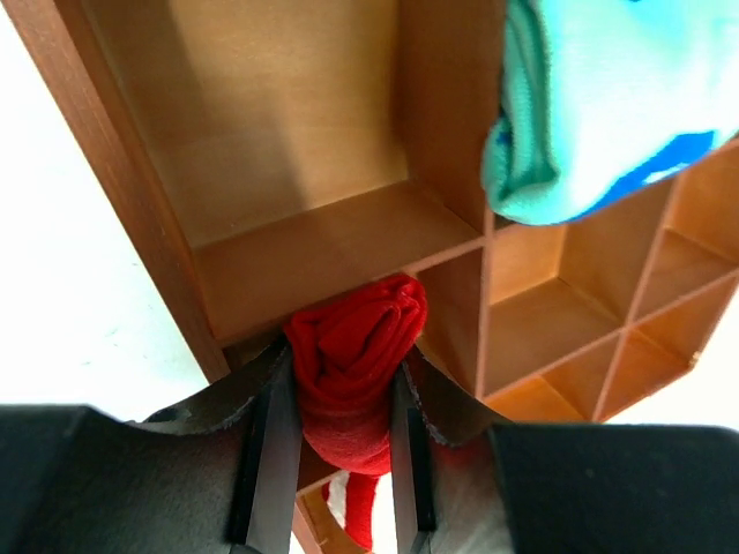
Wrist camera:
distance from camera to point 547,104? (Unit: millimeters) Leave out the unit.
89
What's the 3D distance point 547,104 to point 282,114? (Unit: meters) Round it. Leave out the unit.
0.08
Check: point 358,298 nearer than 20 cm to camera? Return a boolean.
true
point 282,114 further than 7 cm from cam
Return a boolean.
true
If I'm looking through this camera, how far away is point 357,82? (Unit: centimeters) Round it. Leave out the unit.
14
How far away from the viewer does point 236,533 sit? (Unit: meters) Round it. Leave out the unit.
0.07
